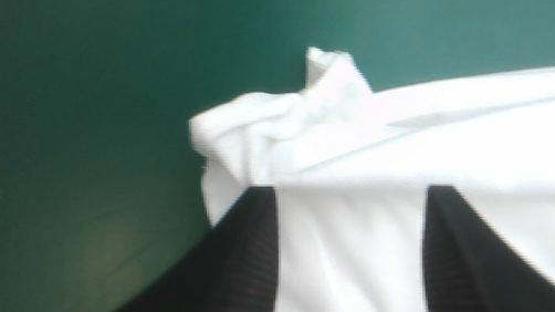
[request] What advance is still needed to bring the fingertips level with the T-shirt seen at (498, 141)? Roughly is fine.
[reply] It's 16 cm.
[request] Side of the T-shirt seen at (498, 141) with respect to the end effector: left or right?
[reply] Right, as far as I can tell.
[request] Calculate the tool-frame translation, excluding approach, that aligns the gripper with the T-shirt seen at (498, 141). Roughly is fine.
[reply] Go 8 cm right and 6 cm down.
